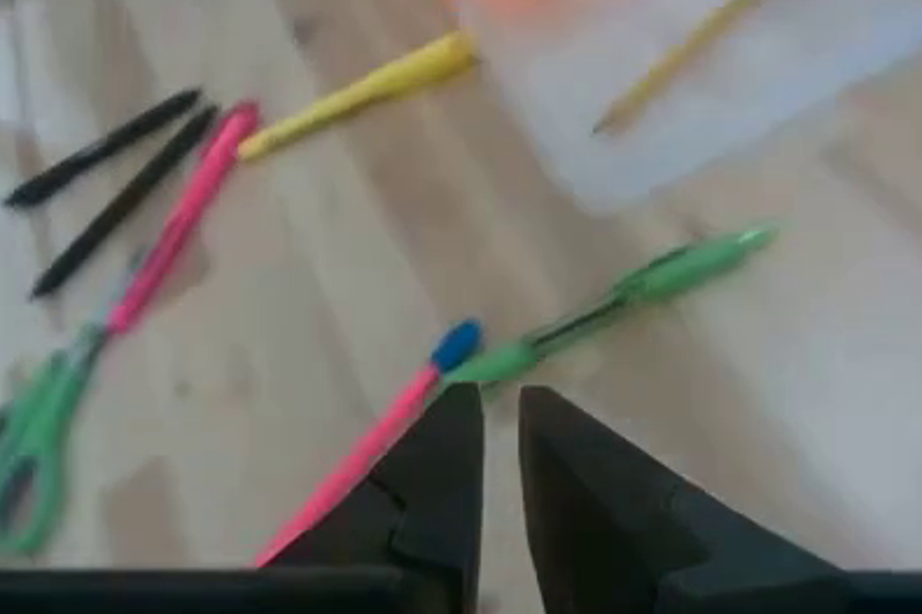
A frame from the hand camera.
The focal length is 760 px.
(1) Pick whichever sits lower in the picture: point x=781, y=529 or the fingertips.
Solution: Point x=781, y=529.
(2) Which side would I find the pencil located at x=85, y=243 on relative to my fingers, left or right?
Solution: Left.
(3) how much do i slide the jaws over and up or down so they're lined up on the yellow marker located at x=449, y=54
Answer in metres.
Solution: 0.001 m to the left; 0.030 m up.
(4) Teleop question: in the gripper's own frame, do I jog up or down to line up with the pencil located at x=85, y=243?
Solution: Down.
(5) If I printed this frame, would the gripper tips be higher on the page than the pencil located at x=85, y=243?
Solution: No.
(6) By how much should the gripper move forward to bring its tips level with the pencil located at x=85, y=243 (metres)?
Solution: 0.300 m.
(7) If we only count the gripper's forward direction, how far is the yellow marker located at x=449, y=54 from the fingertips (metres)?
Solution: 0.285 m.
